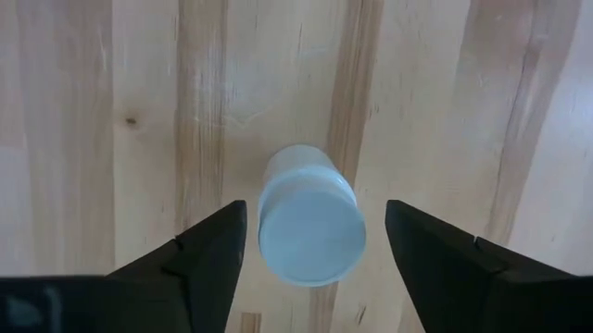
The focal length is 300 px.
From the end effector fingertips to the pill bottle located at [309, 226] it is 1.5cm.
